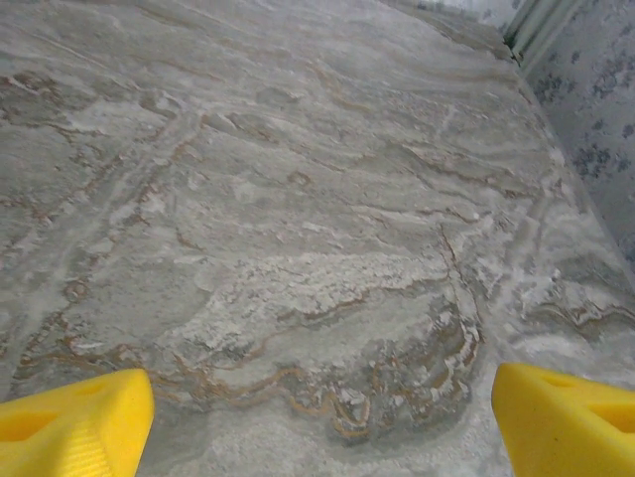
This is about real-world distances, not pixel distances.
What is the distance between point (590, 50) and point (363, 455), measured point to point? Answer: 17.8 inches
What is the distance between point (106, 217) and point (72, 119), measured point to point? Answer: 3.0 inches
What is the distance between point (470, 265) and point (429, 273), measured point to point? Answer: 1.2 inches
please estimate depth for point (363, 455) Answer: 6.7 inches
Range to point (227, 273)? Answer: 7.9 inches
